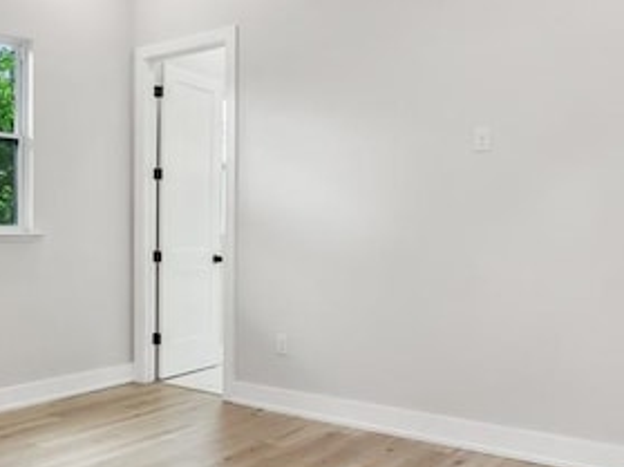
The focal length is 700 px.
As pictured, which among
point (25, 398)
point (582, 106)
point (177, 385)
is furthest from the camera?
point (177, 385)

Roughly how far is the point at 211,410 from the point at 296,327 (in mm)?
726

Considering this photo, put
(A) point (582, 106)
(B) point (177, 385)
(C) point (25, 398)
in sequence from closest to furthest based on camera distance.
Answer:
(A) point (582, 106) → (C) point (25, 398) → (B) point (177, 385)

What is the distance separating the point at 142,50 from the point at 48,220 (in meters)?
1.42

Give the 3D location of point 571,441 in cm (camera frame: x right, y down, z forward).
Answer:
(117, 96, 352)

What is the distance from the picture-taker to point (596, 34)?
11.3 ft

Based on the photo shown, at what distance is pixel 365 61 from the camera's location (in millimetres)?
4045

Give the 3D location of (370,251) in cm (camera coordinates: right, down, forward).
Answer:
(30, 10, 404)

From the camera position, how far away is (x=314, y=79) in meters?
4.21

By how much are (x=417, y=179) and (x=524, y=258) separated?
67cm

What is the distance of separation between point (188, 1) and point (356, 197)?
1.84m

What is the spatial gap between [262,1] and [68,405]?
2.80 m

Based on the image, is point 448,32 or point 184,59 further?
point 184,59

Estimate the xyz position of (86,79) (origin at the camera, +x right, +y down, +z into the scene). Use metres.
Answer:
(-1.54, -1.05, 4.55)

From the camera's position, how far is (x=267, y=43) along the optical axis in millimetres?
4363

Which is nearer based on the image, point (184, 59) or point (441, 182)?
point (441, 182)

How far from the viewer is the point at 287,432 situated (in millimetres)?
3865

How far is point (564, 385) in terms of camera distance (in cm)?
354

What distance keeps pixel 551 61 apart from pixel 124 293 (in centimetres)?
308

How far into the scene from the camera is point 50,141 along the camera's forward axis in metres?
4.30

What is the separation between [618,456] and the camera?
11.2 feet

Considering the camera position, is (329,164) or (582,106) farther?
(329,164)

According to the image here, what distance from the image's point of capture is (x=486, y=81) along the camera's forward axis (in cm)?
370
